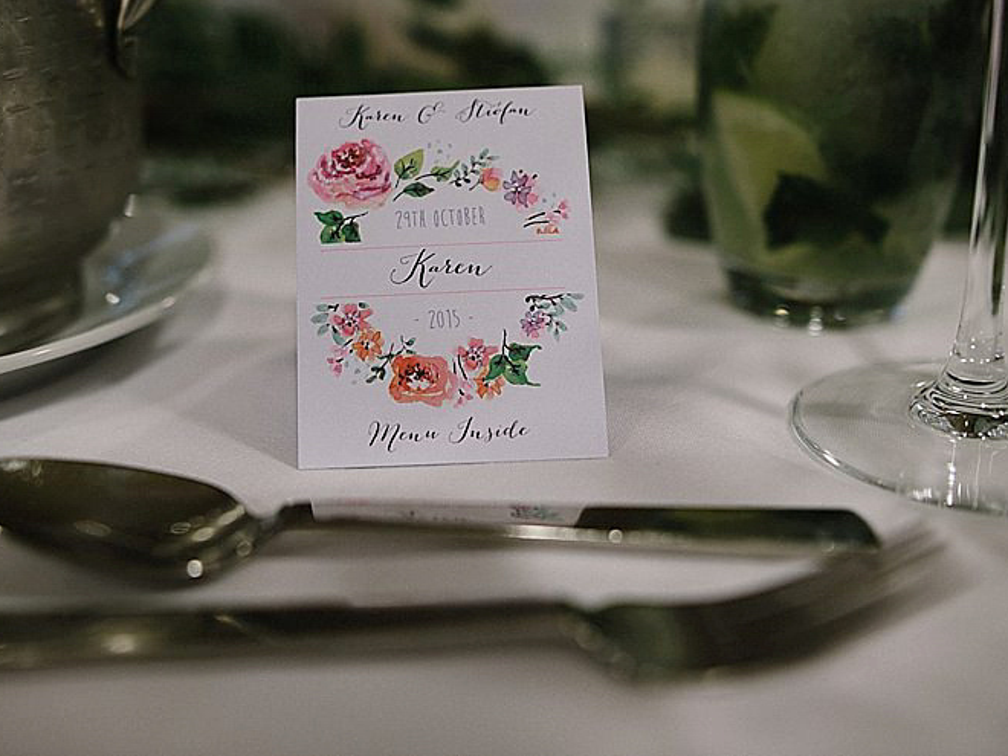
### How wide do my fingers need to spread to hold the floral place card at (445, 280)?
~64 mm

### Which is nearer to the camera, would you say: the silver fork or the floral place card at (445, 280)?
the silver fork

